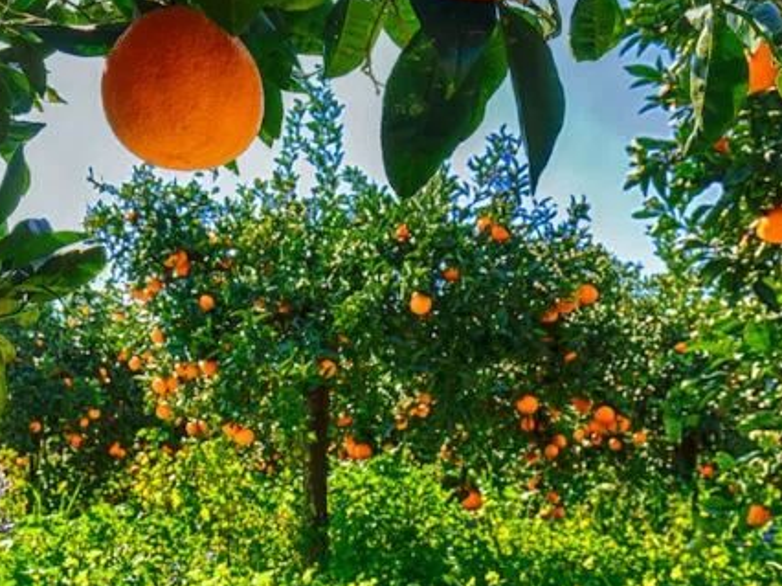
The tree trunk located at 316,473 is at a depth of 3.25 m.
